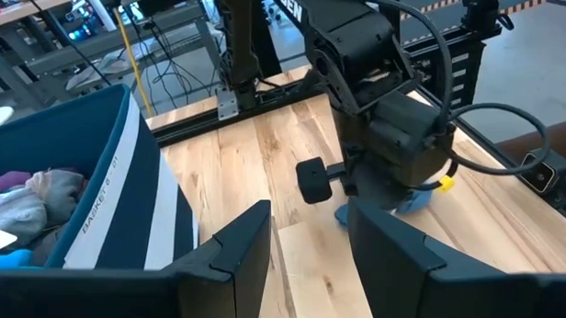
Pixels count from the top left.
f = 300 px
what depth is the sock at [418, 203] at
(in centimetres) 43.7 cm
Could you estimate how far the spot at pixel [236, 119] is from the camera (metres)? 0.750 m
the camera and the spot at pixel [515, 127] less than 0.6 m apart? no
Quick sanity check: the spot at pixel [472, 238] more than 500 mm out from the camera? no
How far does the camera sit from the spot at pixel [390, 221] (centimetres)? 8.2 cm
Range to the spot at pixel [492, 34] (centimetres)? 73.6 cm
